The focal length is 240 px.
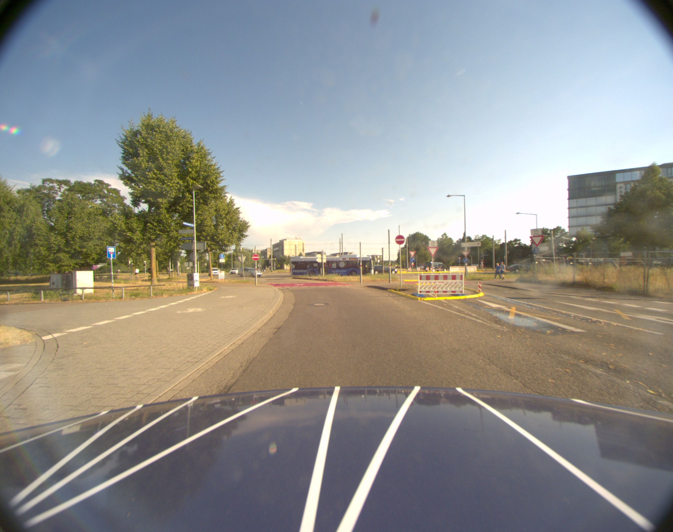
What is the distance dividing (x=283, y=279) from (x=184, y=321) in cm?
2215

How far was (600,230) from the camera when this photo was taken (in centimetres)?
3552

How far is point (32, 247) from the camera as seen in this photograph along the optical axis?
2620 cm

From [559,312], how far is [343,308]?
757 cm

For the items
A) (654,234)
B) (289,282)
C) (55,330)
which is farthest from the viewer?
(654,234)

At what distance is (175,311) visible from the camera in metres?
9.16

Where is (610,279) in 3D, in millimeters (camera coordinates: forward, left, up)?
(13404, -15435, -634)

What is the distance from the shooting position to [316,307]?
31.1 feet

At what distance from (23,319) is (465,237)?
3446 inches

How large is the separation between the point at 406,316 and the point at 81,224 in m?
34.1

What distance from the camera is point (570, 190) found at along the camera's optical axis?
74.3 m

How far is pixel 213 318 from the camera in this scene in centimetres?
794

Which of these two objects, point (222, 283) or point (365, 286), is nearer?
point (365, 286)

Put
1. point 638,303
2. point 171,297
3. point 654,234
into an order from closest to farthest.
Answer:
1. point 638,303
2. point 171,297
3. point 654,234

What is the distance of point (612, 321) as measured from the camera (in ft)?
22.1

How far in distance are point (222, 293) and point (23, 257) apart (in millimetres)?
26526

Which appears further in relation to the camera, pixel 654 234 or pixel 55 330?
pixel 654 234

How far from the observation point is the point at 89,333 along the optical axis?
6119 millimetres

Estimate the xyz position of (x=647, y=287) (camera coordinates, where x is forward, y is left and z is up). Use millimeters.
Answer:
(10595, -13883, -858)

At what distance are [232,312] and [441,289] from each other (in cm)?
1295

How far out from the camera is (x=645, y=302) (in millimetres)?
9712

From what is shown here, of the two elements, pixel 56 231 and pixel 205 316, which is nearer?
pixel 205 316

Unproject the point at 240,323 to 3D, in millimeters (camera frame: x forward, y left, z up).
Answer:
(7133, 2929, -1652)
